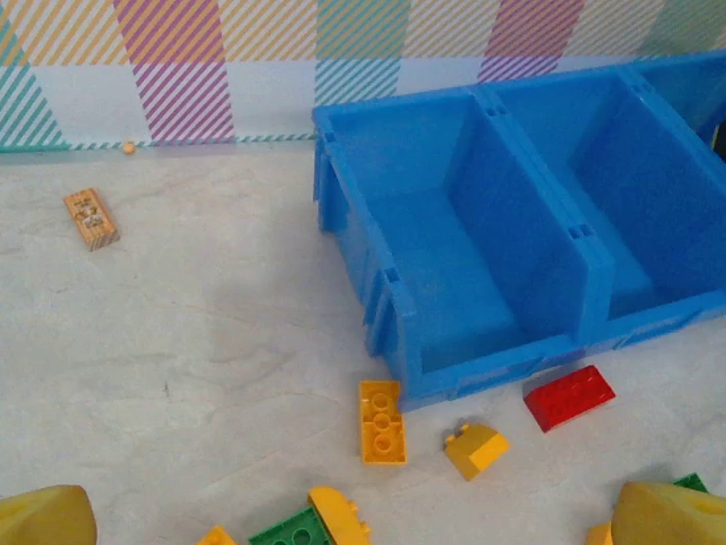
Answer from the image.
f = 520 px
Question: Scanning the photo from top to bottom, do you reach the green brick seen at x=289, y=544 after the yellow brick seen at x=382, y=422?
Answer: Yes.

Question: Poking the red brick seen at x=569, y=397 so it drifts toward the green brick seen at x=289, y=544: left or right side, as the camera sees it?
Answer: Right.

Question: If a box is put right beside the red brick seen at x=569, y=397 on its right-hand side in the picture, is it horizontally closer to the green brick seen at x=289, y=544 than the red brick seen at x=569, y=397 is?
Answer: No.

